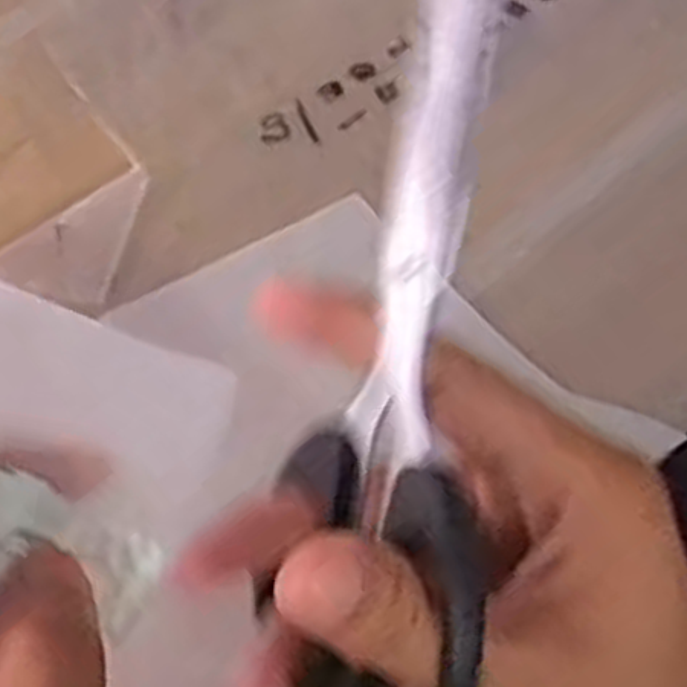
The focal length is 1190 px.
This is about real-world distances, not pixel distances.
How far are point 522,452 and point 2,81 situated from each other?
0.926 ft

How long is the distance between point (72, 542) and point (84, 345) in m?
0.038

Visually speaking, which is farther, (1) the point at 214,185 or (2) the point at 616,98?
(2) the point at 616,98

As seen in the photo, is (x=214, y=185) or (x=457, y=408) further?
(x=214, y=185)

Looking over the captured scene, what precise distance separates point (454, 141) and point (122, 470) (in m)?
0.090

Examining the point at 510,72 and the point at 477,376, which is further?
the point at 510,72

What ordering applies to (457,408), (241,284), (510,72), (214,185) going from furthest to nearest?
(510,72)
(214,185)
(241,284)
(457,408)

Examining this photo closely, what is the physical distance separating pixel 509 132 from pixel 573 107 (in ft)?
0.087

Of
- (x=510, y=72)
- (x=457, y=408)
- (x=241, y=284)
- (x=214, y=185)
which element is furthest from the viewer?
(x=510, y=72)

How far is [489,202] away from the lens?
0.462 metres

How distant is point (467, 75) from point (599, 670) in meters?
0.118

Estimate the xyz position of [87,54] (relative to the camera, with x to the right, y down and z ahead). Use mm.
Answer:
(-99, -111, 464)

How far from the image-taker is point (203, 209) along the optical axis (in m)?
0.420

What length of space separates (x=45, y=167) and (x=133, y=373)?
218mm

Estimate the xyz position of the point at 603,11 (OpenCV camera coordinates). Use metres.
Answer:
(0.102, -0.130, 0.506)

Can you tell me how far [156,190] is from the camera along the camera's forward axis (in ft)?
1.396

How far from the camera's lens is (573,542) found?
0.811ft

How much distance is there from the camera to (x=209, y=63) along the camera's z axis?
0.471m

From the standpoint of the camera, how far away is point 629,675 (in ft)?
0.784

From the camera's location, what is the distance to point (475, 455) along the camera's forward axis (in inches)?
10.19

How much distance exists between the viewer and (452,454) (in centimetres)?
26.3

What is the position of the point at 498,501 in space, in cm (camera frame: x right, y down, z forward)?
(3.3, 3.4, 25.9)

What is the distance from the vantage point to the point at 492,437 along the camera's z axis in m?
0.257
